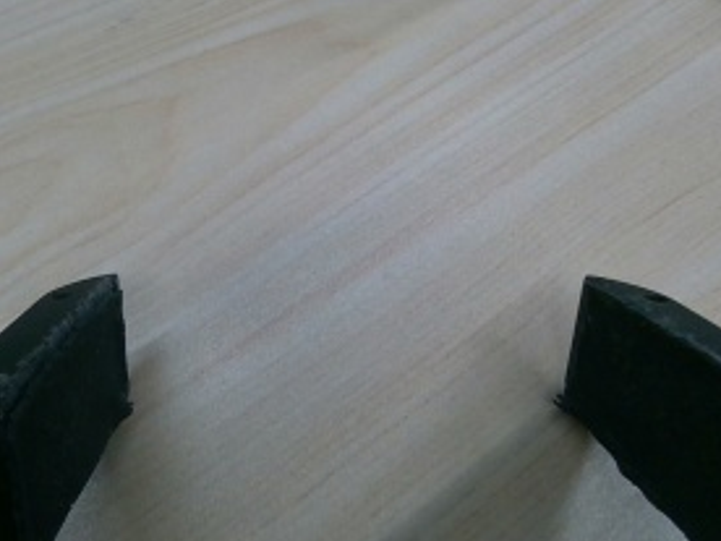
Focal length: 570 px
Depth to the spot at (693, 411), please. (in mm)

73 mm

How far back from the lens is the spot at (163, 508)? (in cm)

9.6 cm

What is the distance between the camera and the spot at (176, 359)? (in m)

0.108 m

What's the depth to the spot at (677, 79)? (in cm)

15.3 cm

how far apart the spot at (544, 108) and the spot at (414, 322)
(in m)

0.068 m

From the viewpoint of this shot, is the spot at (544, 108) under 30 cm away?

yes

